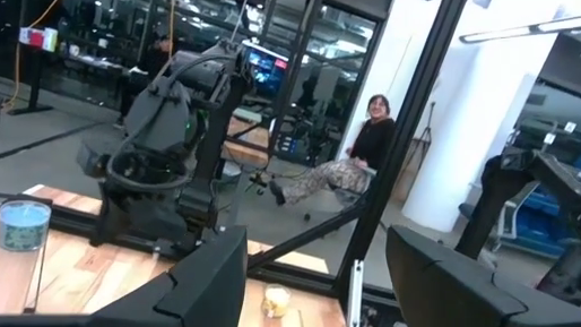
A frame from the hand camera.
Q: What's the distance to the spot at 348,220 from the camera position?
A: ~799 mm
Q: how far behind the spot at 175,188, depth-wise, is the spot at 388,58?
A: ~3231 mm
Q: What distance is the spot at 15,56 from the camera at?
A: ~3740 mm
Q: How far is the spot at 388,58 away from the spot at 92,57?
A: ~3027 mm
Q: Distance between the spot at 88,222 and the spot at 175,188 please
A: ~522 mm
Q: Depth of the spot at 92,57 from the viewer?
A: ~3812 mm
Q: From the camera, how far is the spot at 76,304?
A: ~572 mm
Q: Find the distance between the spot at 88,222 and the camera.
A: ~811 mm
